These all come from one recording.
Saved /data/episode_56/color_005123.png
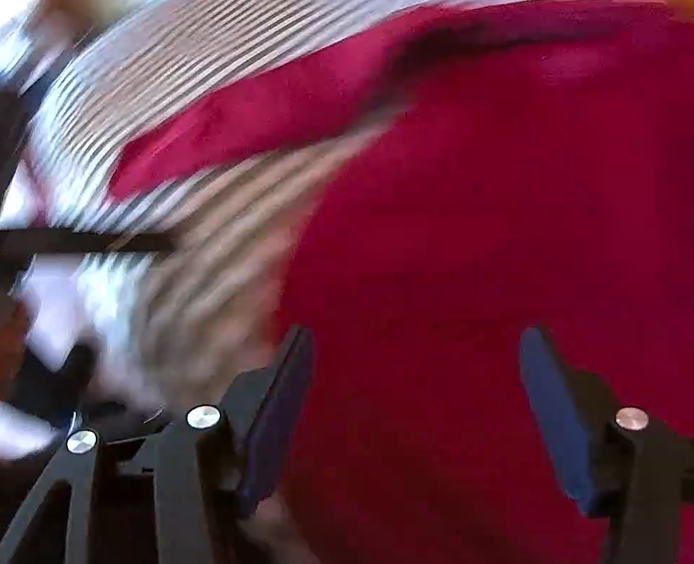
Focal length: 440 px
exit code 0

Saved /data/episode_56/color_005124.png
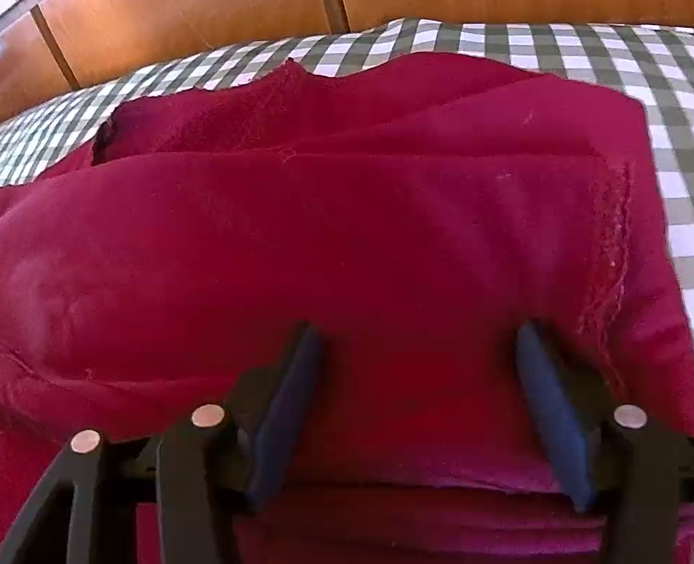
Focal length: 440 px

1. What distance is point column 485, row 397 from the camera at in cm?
10.2 cm
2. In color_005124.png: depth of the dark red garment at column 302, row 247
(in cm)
13.7 cm
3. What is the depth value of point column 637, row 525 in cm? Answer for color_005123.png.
4.7 cm
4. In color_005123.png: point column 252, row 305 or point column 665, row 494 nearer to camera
point column 665, row 494
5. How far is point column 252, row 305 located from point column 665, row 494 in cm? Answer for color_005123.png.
22.4 cm
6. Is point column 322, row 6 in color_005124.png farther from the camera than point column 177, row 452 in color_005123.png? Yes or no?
yes
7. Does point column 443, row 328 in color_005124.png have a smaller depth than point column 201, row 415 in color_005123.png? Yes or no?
no
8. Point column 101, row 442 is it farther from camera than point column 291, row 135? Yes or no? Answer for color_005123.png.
no
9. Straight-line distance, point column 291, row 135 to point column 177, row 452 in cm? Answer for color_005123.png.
27.6 cm
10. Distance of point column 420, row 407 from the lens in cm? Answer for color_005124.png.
10.5 cm
